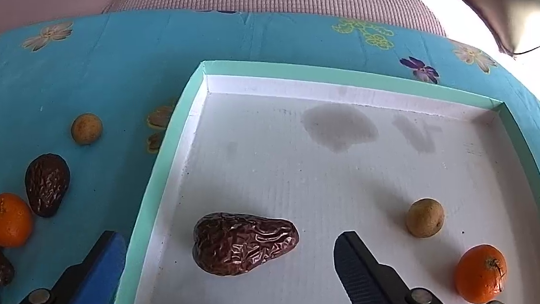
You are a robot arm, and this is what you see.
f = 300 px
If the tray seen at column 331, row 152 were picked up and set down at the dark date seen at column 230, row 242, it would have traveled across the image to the left.
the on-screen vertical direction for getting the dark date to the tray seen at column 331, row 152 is up
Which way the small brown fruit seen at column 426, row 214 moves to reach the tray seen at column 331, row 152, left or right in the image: left.
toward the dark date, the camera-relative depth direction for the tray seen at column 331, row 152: closer
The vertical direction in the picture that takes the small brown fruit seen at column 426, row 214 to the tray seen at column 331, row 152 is up.
